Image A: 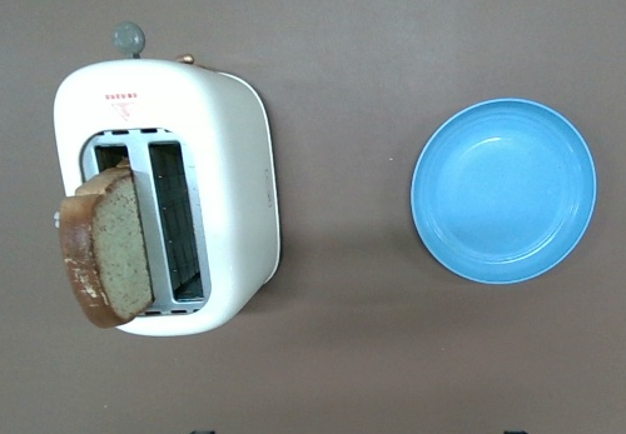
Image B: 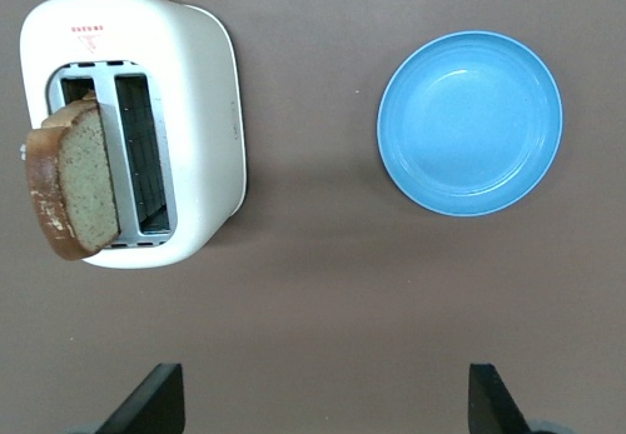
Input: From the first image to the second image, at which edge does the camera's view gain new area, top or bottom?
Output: Bottom
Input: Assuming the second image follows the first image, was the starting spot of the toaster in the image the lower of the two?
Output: Yes
